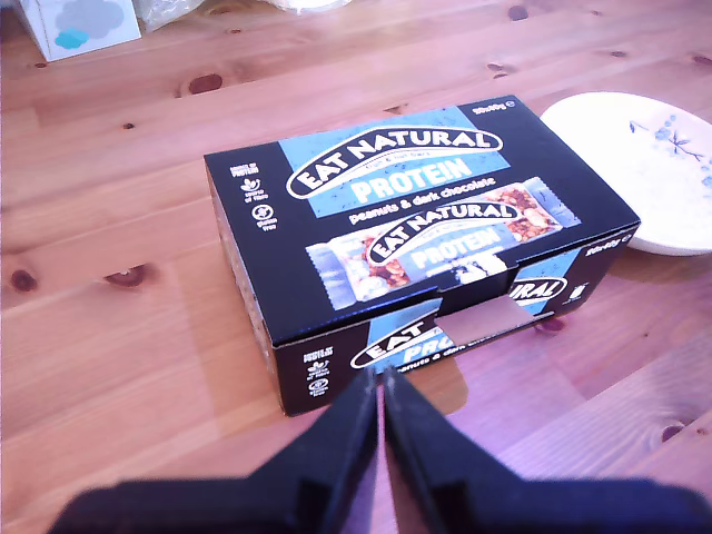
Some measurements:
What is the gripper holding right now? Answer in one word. Nothing
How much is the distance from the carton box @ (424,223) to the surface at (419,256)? Roughly 0.025 meters.
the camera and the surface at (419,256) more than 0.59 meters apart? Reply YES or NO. NO.
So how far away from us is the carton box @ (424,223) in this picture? Approximately 0.290 meters.
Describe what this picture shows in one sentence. A dark Eat Natural protein bar box sits on a knotty wooden table beside a white dish, with a dark gripper in the foreground.
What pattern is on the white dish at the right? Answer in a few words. Blue flowers on stems
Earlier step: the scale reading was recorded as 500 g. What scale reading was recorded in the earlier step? 500 g
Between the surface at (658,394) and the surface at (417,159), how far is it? It's about 0.223 meters.
